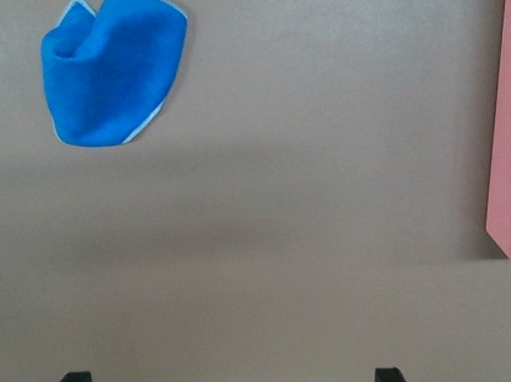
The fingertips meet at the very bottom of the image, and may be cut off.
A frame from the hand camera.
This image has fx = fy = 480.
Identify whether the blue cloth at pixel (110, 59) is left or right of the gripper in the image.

From what I can see, left.

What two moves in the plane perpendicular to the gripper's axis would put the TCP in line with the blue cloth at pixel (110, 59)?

It's 15.8 centimetres to the left and 17.4 centimetres up in the gripper's frame.

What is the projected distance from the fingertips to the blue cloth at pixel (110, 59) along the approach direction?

38.1 centimetres from the fingertips.

